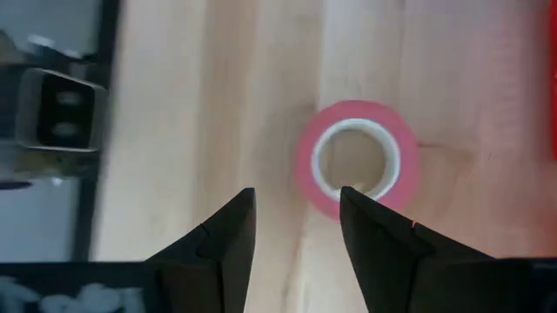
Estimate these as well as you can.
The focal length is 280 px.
1. Tell me how far into the scene the pink tape roll at column 357, row 161 sits, measured from the camera. Give it in metres. Leave out the unit.
0.165
2. How much depth separates pixel column 220, row 217 from pixel column 124, row 176? Give it in metres. Leave out the unit.
0.111
3. What's the camera's distance to pixel column 452, row 40? Give it in metres. Leave out the unit.
0.158
4. What's the camera depth reading for pixel column 117, row 191? Give it in metres. Leave out the unit.
0.191
